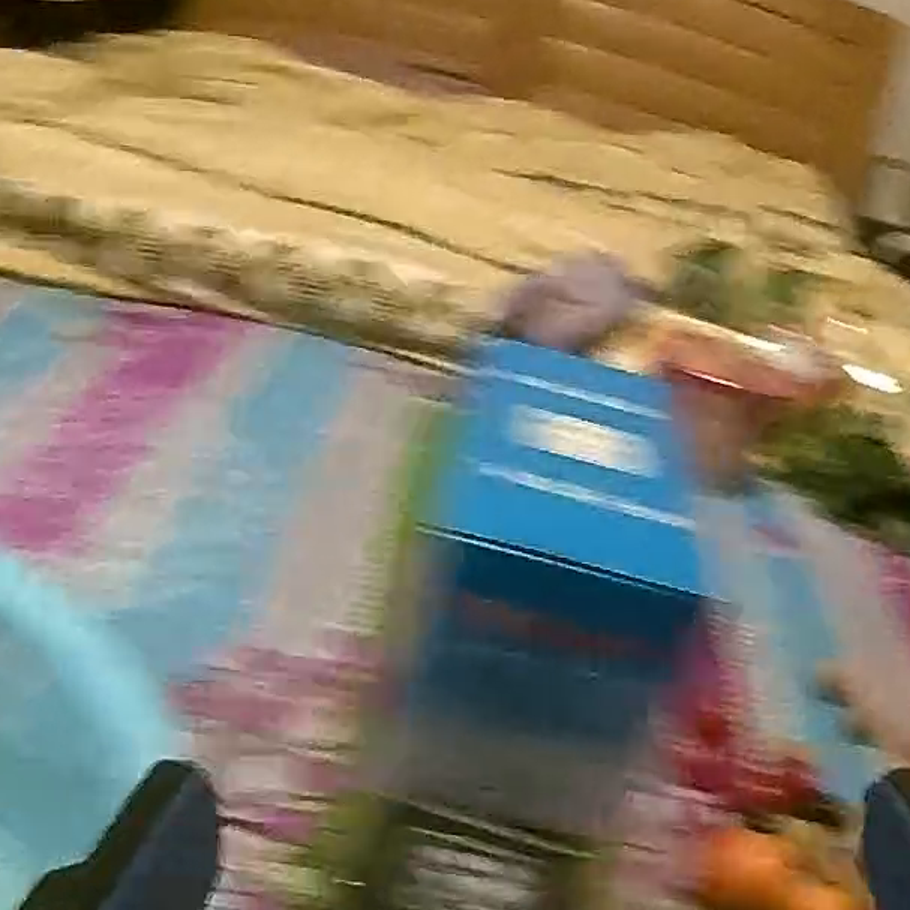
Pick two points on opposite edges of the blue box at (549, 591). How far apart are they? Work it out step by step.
Actual size ≈ 7.7 cm
Edges: (418, 559), (692, 627)
Size in the image = √((692 - 418)² + (627 - 559)²) = 282 px
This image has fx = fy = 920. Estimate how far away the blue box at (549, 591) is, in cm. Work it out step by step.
Depth = focal length · actual size / size in the image = 920 · 7.7 / 282 = 25.1 cm
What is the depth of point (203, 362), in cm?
68.3
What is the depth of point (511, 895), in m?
0.255
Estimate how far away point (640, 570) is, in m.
0.251
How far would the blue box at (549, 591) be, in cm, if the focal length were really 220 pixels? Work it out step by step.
Depth = focal length · actual size / size in the image = 220 · 7.7 / 282 = 6.0 cm
